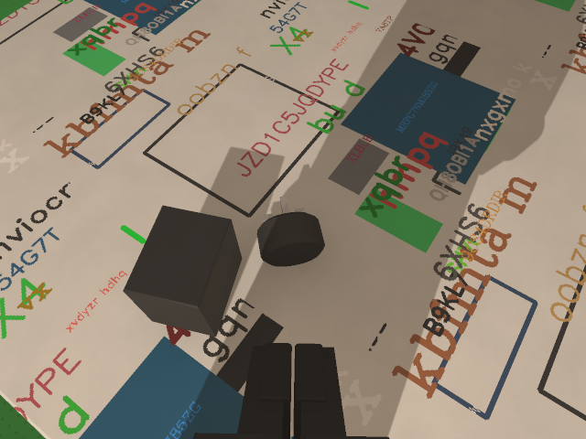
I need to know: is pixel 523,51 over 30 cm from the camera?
Yes.
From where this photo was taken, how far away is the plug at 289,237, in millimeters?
~263 mm.
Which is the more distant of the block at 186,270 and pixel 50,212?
Pixel 50,212.
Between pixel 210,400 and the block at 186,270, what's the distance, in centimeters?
~7.9 cm.
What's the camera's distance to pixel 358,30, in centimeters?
~41.7 cm.
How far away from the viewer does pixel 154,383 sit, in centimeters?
~25.7 cm.
